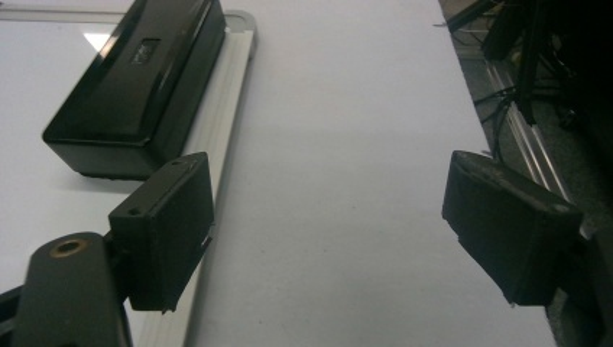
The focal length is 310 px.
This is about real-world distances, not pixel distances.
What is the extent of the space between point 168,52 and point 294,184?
0.095m

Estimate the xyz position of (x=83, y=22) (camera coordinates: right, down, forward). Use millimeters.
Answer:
(-162, -111, 227)

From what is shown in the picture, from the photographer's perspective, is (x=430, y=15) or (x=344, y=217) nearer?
(x=344, y=217)

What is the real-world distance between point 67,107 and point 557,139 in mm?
1336

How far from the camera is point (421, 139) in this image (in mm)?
181

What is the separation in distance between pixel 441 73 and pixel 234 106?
0.142 metres

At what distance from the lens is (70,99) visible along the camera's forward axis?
0.147 meters

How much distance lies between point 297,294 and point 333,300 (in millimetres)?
15

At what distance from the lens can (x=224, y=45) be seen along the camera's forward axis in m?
0.210

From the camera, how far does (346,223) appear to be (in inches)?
5.91

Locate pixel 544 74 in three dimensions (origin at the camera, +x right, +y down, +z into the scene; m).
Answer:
(0.873, -0.365, 1.135)

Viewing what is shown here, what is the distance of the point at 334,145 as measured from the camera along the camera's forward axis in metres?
0.177

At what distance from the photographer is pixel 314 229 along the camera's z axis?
5.83 inches

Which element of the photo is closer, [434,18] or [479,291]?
[479,291]

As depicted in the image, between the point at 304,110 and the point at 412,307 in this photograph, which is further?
the point at 304,110

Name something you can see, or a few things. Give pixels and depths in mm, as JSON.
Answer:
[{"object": "eraser", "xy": [139, 81], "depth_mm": 153}, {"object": "frame rail", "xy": [219, 130], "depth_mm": 169}]

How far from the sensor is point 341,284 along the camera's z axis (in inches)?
5.29

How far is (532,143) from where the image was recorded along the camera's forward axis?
41.26 inches
